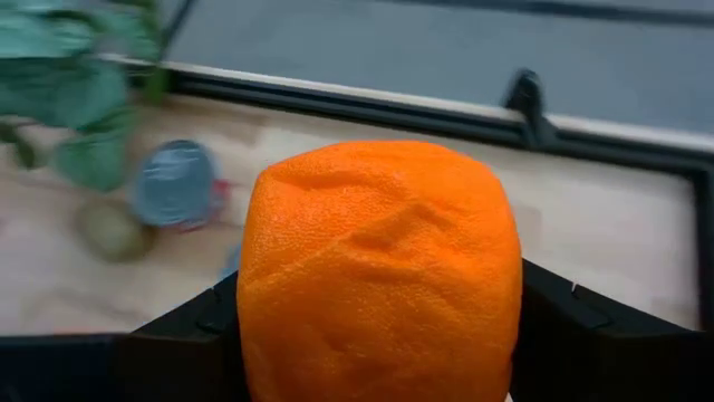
Taken left-right from the claw, the orange located at (x=379, y=274) is located 6 millimetres to the left.
